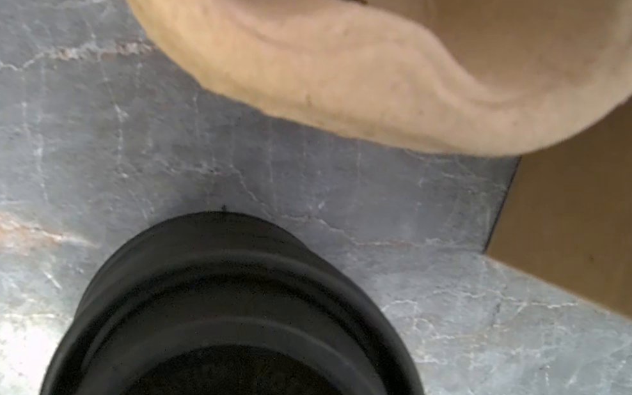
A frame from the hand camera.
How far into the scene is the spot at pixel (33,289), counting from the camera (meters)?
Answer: The distance from the camera to the spot at pixel (33,289) is 0.111 m.
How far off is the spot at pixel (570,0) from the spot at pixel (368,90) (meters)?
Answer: The straight-line distance between the spot at pixel (368,90) and the spot at pixel (570,0) is 0.048 m.
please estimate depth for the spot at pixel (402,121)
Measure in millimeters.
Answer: From the viewpoint of this photo, the spot at pixel (402,121) is 76 mm away.
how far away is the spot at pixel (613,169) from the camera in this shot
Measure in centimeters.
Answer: In camera coordinates, the spot at pixel (613,169) has a depth of 13.3 cm.
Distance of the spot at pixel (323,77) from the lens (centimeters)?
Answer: Seen from the camera, the spot at pixel (323,77) lies at a depth of 6.9 cm.
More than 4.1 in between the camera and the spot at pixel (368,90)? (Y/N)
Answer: N
